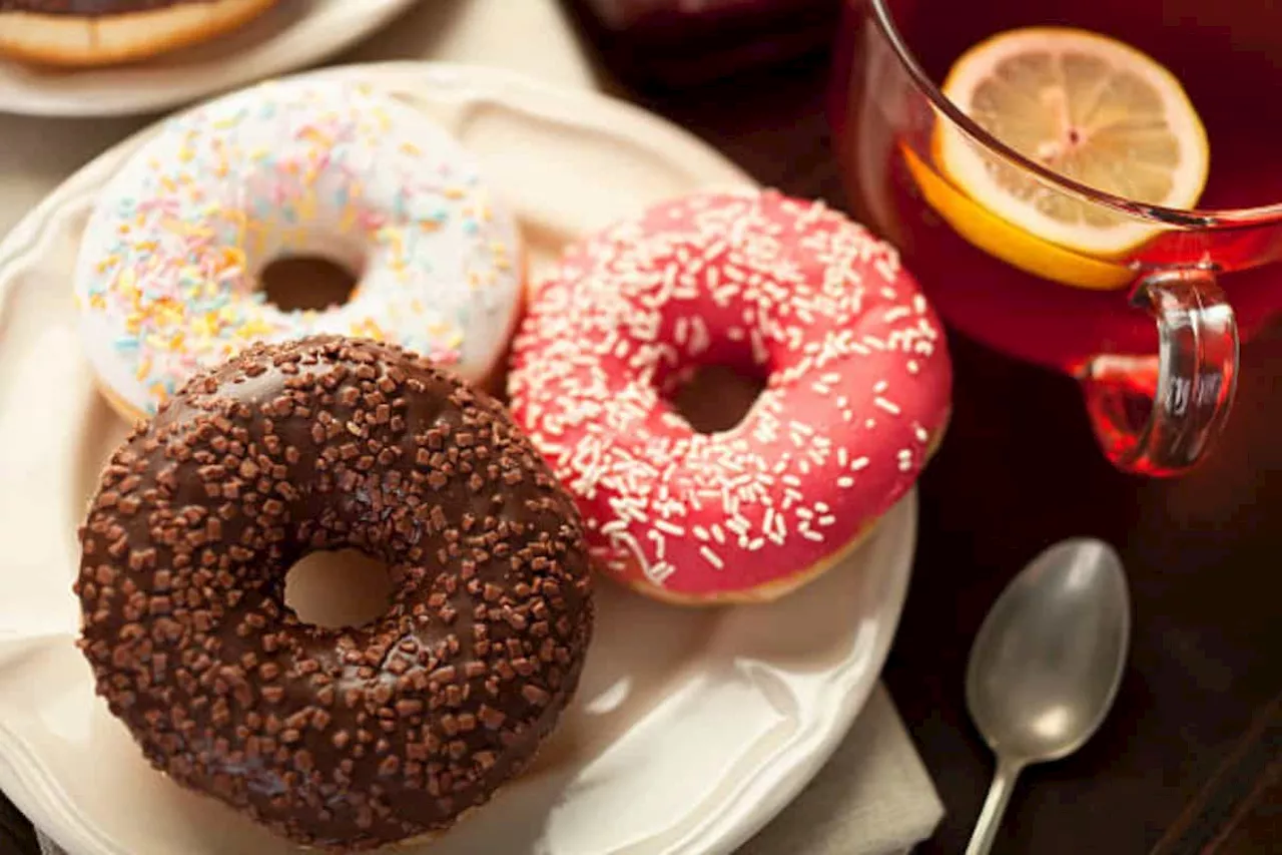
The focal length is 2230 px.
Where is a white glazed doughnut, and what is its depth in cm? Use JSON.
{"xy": [291, 205], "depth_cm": 44.5}
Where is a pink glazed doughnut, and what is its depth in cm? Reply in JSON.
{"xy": [747, 326], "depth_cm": 45.1}
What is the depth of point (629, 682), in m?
0.434
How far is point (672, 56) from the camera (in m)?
0.499
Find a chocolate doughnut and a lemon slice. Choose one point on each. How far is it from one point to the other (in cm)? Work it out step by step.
Chocolate doughnut: pixel (295, 676), depth ~ 38.7 cm
Lemon slice: pixel (1071, 138), depth ~ 45.6 cm
Difference across the image ~ 18.0 cm
Depth difference = 45.6 - 38.7 = 6.9 cm
Total distance = sqrt(difference across the image**2 + depth difference**2) = sqrt(18.0**2 + 6.9**2) = 19.3 cm
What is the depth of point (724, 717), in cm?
42.9
